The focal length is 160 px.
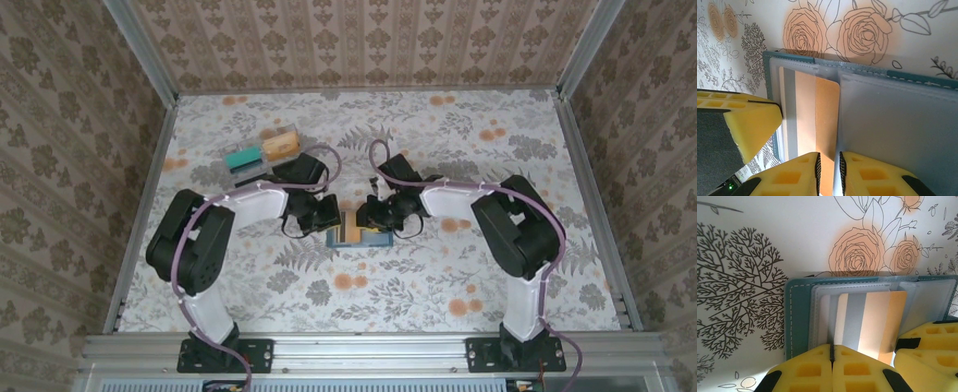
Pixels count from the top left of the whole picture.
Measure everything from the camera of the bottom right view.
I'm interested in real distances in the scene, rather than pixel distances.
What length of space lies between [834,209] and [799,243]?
0.079 ft

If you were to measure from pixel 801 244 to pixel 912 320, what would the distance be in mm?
106

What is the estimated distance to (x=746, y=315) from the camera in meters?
0.074

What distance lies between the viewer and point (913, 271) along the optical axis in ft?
0.397

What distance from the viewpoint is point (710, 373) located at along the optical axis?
7.5 cm

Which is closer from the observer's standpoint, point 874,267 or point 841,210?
point 841,210

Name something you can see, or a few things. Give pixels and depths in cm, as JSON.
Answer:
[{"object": "card holder", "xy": [797, 318], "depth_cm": 8.4}]

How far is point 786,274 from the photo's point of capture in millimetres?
77

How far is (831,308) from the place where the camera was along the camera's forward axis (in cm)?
8.8

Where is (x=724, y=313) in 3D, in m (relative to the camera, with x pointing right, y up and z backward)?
(-0.046, -0.008, -0.069)

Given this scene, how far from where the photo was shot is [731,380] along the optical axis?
3.17 inches

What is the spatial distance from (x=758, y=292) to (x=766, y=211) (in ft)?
0.115

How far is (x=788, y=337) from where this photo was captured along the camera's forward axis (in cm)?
8.5

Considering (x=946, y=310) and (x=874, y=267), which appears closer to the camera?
(x=874, y=267)

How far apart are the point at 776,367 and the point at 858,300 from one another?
0.180 feet

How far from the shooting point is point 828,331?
9.1 centimetres

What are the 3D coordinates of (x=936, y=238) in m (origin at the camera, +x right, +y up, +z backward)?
(0.083, 0.043, -0.122)

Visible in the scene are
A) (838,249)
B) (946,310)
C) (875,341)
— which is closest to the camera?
(838,249)
